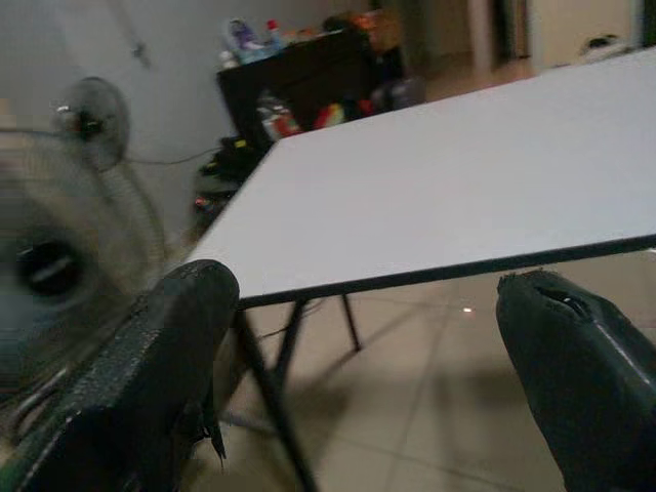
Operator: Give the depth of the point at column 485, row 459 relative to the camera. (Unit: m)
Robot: 0.850 m
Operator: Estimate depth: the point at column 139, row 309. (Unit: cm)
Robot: 7.4 cm
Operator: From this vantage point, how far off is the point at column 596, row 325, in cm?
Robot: 6.9 cm
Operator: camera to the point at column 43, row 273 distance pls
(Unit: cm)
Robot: 63.8 cm
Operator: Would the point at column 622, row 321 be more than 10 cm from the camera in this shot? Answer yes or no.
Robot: No
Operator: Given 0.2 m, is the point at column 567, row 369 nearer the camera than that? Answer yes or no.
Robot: Yes
